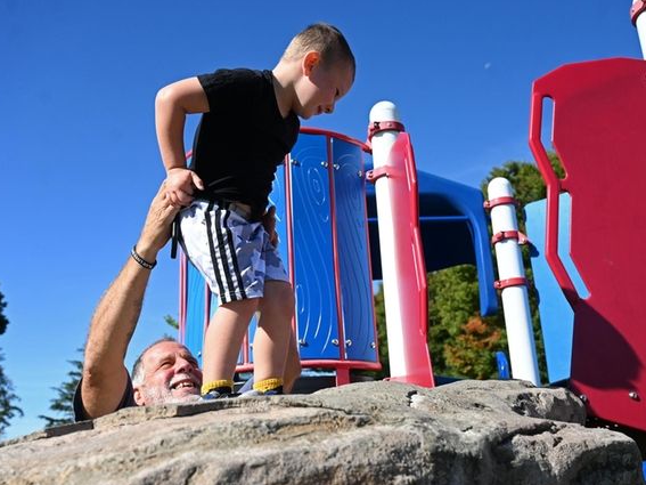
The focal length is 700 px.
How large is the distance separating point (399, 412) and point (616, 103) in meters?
2.15

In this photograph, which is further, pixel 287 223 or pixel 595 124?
pixel 287 223

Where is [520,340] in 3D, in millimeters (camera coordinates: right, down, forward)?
(1570, 780, 5531)

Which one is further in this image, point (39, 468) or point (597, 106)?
point (597, 106)

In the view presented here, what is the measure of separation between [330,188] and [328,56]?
8.88ft

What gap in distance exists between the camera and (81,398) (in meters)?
2.08

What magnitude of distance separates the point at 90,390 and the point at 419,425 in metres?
1.15

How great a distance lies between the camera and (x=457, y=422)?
1.37 metres

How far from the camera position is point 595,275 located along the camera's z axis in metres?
2.68

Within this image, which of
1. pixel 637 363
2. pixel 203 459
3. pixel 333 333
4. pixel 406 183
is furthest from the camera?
pixel 333 333

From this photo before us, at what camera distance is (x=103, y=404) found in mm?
2053

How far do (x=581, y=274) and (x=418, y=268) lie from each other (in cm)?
81

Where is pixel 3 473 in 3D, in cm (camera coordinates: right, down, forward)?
(-48, 35, 108)

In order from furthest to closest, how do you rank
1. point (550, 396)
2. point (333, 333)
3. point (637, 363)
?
point (333, 333)
point (637, 363)
point (550, 396)

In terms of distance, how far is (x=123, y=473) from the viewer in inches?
40.0

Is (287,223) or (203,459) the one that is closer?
(203,459)

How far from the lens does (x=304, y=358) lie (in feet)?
14.7

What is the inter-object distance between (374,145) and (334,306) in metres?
1.17

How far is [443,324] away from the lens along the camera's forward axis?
2008cm

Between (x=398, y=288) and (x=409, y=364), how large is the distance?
467 mm

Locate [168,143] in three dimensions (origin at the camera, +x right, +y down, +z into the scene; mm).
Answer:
(-458, -294, 2106)

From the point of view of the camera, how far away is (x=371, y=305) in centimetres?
486

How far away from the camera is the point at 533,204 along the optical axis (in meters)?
6.90
